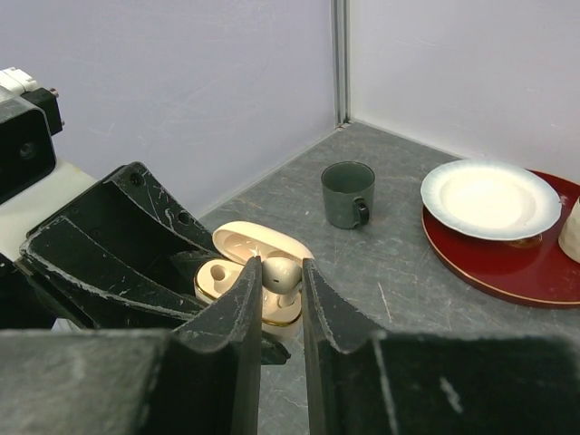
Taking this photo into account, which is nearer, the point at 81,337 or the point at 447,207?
the point at 81,337

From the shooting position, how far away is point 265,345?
0.510 feet

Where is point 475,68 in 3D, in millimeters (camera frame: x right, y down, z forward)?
(351, -282, 659)

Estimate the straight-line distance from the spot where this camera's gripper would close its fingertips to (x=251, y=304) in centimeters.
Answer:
5.2

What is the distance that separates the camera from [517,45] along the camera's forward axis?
0.591m

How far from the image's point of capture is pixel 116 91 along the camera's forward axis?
56.4cm

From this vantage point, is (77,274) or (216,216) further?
(216,216)

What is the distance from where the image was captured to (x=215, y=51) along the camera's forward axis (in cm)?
64.8

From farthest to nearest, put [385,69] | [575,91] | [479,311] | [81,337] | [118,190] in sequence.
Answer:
1. [385,69]
2. [575,91]
3. [479,311]
4. [118,190]
5. [81,337]

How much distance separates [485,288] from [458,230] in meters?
0.094

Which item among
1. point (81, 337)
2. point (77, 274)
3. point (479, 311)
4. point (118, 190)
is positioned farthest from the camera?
point (479, 311)

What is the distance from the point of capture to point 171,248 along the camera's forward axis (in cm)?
19.6

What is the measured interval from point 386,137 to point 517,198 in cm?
33.0

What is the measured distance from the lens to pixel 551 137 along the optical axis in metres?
0.624

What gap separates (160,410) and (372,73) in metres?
0.901

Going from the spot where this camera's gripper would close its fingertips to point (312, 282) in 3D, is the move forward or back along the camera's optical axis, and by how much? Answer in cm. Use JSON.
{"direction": "back", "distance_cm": 3.4}

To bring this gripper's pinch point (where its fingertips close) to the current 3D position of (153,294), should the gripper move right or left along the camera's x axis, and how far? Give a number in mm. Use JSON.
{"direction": "left", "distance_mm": 60}

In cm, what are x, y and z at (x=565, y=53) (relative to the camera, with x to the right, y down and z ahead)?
(43.5, -25.8, 55.0)

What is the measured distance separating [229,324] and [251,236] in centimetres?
8.3

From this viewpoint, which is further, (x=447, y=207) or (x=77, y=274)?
(x=447, y=207)

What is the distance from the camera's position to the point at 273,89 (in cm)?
77.7

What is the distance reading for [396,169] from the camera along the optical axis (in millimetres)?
740

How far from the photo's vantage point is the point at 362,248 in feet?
1.947

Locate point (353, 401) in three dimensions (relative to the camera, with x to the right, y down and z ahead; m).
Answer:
(0.009, 0.025, 0.047)

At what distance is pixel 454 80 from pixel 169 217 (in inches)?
27.55

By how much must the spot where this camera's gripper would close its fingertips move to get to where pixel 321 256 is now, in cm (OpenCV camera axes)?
(5.7, 4.2, 44.4)

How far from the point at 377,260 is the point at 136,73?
495 mm
